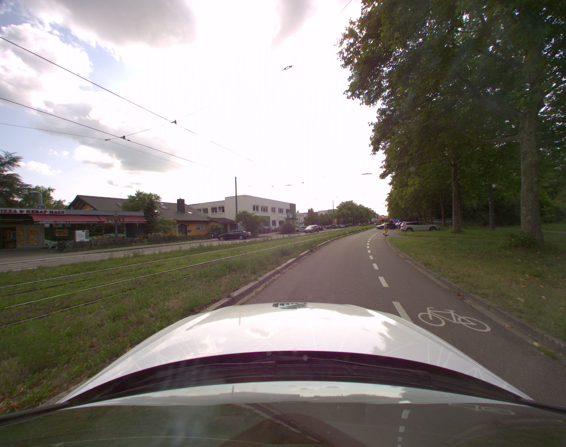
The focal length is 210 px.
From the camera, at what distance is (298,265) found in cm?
764

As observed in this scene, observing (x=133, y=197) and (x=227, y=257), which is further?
(x=133, y=197)

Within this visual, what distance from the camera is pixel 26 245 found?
69.0 ft

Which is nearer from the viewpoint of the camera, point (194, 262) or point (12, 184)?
point (194, 262)

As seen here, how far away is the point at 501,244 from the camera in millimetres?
8988

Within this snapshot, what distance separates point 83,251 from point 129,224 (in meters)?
8.33

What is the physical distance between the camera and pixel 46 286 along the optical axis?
6.30 m

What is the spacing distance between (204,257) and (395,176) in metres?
15.7

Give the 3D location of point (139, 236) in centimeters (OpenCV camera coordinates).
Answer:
(-2209, 212, 3179)

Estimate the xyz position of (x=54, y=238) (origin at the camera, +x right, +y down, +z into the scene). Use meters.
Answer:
(-27.21, 1.83, 24.81)

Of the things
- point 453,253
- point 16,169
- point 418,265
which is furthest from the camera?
point 16,169

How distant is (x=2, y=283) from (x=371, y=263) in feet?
39.8

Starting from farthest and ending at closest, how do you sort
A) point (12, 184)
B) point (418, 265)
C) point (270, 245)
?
point (12, 184)
point (270, 245)
point (418, 265)

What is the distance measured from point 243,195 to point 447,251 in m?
45.5

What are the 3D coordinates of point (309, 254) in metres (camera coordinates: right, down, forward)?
(1.10, 1.56, 10.45)

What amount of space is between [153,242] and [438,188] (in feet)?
124

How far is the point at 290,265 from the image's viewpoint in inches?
302

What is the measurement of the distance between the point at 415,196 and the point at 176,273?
3426cm

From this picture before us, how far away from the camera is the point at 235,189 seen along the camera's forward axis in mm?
39546

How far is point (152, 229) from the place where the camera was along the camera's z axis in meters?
29.0

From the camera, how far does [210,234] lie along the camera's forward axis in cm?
3617

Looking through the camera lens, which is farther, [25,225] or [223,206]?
[223,206]

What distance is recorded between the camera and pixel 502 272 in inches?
215
